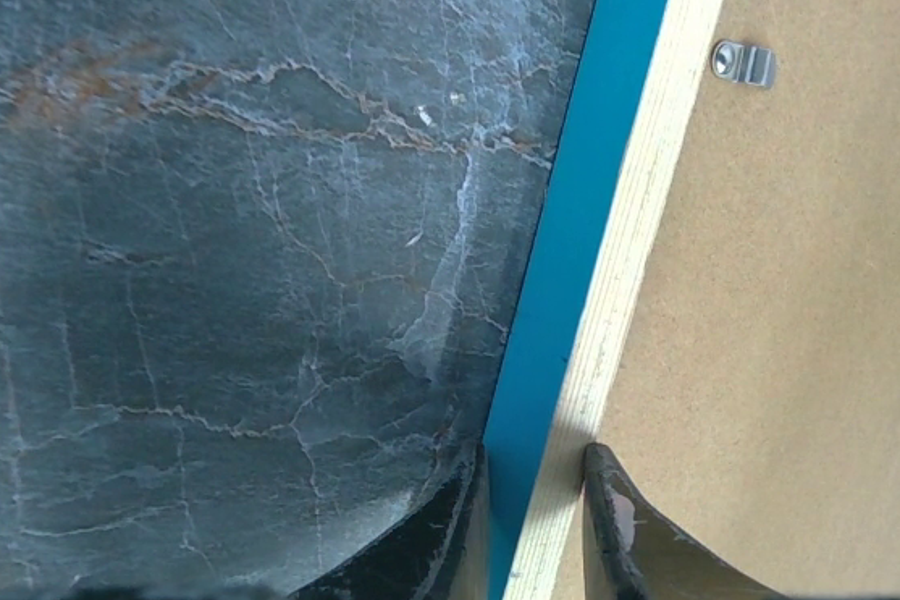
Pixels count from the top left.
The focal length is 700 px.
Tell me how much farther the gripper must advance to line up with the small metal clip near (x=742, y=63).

68 mm.

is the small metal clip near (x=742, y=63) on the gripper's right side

yep

